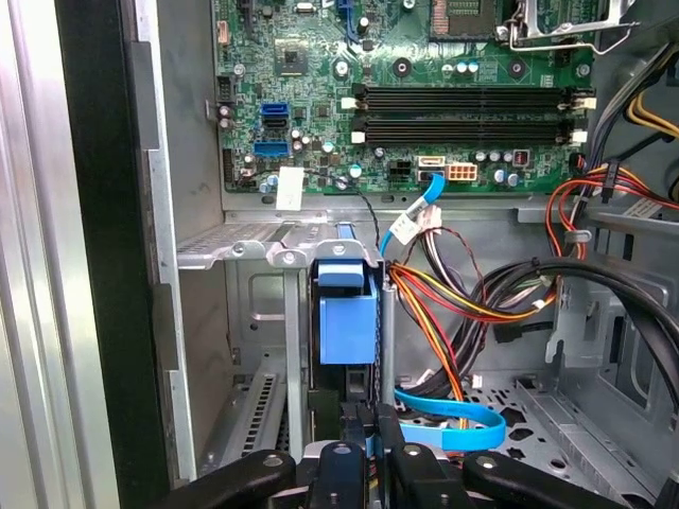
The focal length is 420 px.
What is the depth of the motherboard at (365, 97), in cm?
26.6
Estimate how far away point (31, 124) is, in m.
0.293
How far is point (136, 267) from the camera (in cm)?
13.6
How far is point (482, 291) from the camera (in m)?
0.269
